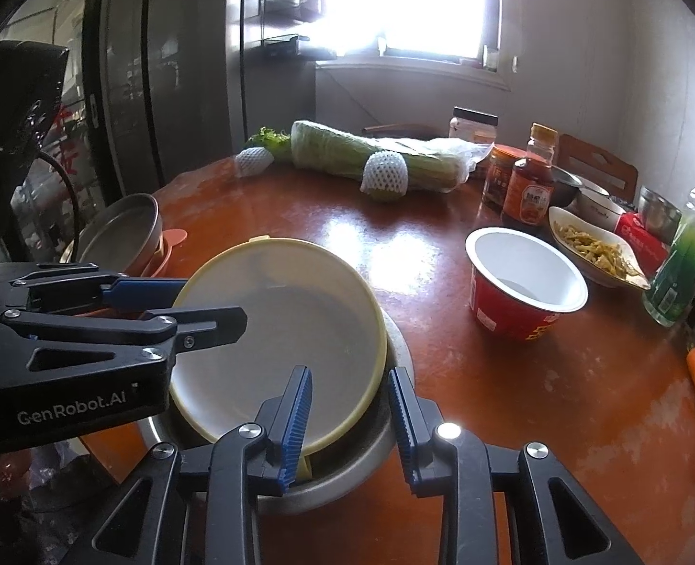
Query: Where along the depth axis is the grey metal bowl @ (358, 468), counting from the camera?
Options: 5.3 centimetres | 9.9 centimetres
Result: 9.9 centimetres
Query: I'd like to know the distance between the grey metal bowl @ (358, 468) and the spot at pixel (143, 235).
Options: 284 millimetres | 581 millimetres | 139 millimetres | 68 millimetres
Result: 284 millimetres
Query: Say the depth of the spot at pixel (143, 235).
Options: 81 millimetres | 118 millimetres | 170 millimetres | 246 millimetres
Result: 246 millimetres
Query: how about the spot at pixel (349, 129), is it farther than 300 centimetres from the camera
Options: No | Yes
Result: No
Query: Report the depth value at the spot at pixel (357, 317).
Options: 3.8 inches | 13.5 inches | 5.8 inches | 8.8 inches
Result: 5.8 inches
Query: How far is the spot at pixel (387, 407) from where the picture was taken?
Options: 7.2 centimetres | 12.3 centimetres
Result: 12.3 centimetres
